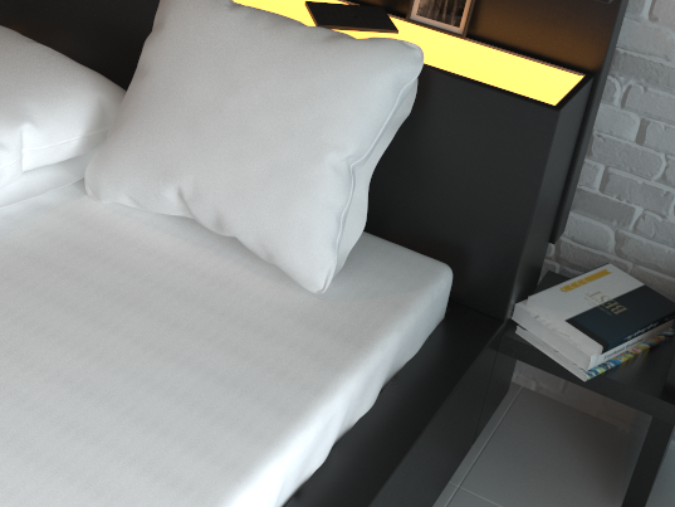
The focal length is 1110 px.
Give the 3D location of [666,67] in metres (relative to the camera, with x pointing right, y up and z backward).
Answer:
(0.61, 0.35, -2.05)

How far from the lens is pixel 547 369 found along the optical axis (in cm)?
209

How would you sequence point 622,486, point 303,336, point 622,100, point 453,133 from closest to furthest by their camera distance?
point 303,336 → point 453,133 → point 622,100 → point 622,486

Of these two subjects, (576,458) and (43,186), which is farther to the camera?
(576,458)

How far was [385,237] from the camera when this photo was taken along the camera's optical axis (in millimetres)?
2139

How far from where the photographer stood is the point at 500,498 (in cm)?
218

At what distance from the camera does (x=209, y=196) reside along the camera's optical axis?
1.87 m

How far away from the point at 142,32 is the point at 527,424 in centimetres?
114

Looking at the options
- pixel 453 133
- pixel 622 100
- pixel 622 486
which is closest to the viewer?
pixel 453 133

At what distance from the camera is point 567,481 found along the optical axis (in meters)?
2.25

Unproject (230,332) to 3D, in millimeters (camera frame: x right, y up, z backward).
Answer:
(-168, -123, -1760)

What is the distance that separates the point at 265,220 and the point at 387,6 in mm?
593

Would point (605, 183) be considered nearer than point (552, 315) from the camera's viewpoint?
No

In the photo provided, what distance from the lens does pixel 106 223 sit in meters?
1.98

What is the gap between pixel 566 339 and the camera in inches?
80.3

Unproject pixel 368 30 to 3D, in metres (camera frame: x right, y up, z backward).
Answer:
(0.06, 0.42, -2.06)

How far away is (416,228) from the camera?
2096mm

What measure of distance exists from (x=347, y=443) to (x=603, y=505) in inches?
28.1

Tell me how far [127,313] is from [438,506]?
0.75m

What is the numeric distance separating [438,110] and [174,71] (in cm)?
47

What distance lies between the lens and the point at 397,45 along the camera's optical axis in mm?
1879

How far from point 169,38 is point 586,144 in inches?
32.5

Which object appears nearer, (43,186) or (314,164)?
(314,164)
